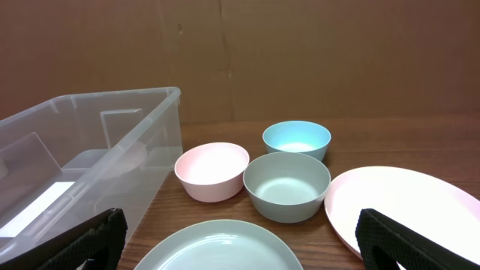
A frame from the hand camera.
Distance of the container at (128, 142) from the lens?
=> 11.5 in
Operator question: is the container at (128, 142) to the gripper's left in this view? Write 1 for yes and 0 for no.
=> 1
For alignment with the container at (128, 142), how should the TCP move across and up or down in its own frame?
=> left: 5.2 in, then down: 2.4 in
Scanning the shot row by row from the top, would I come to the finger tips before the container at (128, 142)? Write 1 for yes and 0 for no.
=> 0
